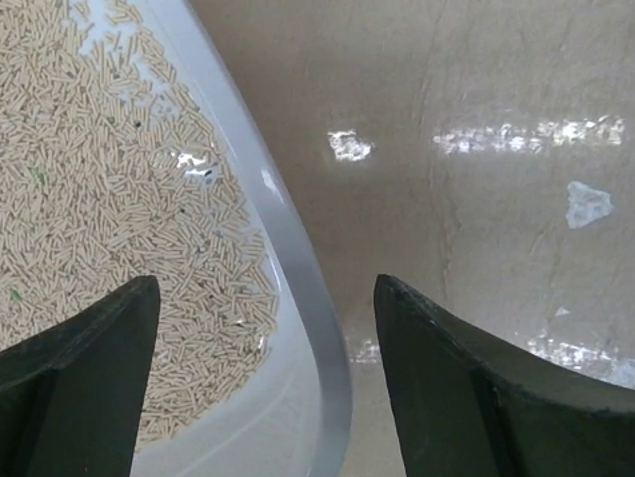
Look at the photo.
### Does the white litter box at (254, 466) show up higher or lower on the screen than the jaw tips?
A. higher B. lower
B.

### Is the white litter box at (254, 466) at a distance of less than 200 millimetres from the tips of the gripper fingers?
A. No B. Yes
B.

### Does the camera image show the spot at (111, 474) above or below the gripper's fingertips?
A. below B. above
A.

